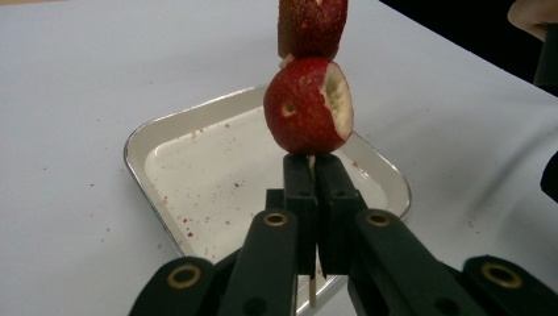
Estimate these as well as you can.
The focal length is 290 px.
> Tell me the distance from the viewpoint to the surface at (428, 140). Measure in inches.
10.4 inches.
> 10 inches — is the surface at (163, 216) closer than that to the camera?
Yep.
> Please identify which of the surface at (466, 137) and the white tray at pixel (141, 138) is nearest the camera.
The white tray at pixel (141, 138).
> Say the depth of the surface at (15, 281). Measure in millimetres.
137 millimetres.
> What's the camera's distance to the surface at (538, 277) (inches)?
7.3 inches.
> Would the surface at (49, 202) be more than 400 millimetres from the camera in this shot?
Nope.
